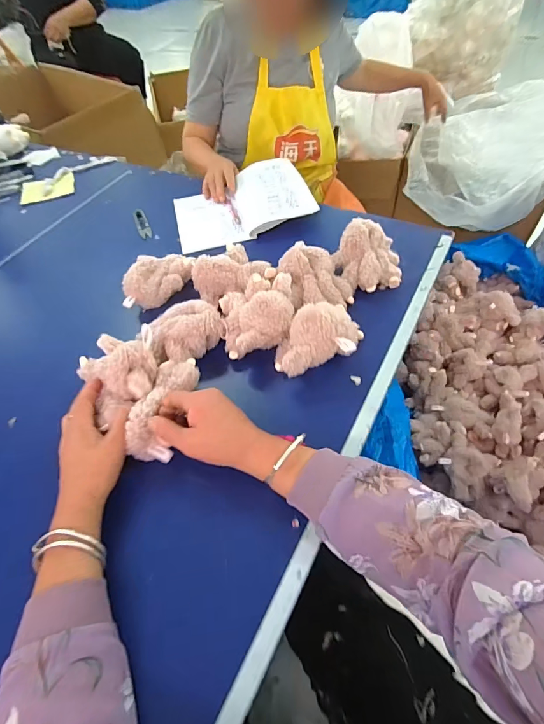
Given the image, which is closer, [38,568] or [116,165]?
[38,568]

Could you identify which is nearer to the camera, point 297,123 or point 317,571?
point 317,571

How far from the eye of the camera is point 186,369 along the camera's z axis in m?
0.483

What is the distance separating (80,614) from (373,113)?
4.979ft

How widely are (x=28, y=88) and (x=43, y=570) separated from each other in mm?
1948

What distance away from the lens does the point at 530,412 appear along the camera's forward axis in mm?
894

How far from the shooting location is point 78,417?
444 mm

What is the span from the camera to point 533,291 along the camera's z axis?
1092 mm

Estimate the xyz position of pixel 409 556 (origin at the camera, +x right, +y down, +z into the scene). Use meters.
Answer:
(0.120, 0.170, 0.330)

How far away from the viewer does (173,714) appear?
1.068 feet

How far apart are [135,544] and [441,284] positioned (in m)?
1.109

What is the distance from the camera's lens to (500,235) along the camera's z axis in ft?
4.149

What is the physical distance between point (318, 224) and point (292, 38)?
46.2 centimetres

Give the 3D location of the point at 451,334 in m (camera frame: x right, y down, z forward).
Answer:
(0.488, -0.075, 1.035)

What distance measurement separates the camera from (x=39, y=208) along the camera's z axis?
0.878 m

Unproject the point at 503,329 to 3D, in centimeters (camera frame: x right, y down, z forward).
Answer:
(61.8, -8.6, 101.5)

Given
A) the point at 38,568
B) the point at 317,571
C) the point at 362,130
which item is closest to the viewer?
the point at 38,568

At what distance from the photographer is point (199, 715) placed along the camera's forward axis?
32.5 centimetres

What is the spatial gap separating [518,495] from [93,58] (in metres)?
2.544

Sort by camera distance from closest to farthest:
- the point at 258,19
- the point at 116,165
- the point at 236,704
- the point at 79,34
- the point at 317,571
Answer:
the point at 236,704, the point at 317,571, the point at 258,19, the point at 116,165, the point at 79,34

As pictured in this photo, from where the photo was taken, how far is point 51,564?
0.365 m

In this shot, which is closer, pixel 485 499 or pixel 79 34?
pixel 485 499

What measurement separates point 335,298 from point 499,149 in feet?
3.125
